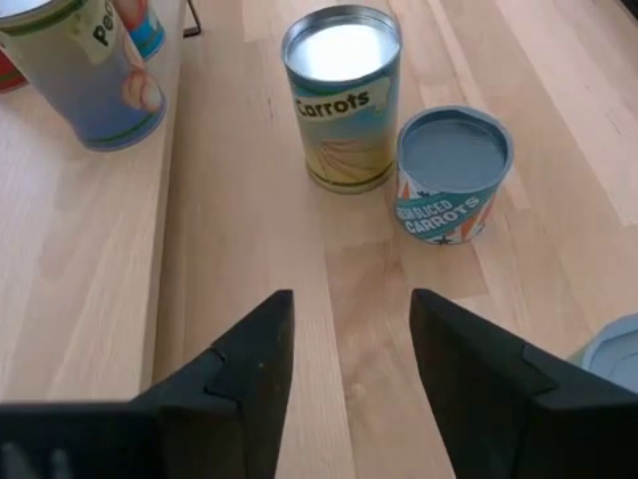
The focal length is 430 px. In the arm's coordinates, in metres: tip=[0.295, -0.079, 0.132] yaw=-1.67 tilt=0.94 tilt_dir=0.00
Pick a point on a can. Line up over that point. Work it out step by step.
Can: pixel (340, 48)
Spot straight below the gripper: (373, 419)
Gap right in the image ≈ -0.004 m
Gap up in the image ≈ 0.172 m
Image right, in the arm's axes = (cos(yaw), sin(yaw)) = (cos(-1.67), sin(-1.67)) = (-0.099, -0.995)
Image up, in the arm's axes = (-sin(yaw), cos(yaw)) = (0.995, -0.099)
Move = gap right * image right + gap up * image up = -0.004 * (-0.099, -0.995) + 0.172 * (0.995, -0.099) = (0.172, -0.013) m
New position = tip + move = (0.295, -0.079) + (0.172, -0.013) = (0.467, -0.092) m
Length of the move = sqrt(0.172^2 + (-0.013)^2) = 0.172 m
Lined up before moving (within 0.02 m)? 0.172 >= 0.02, so no
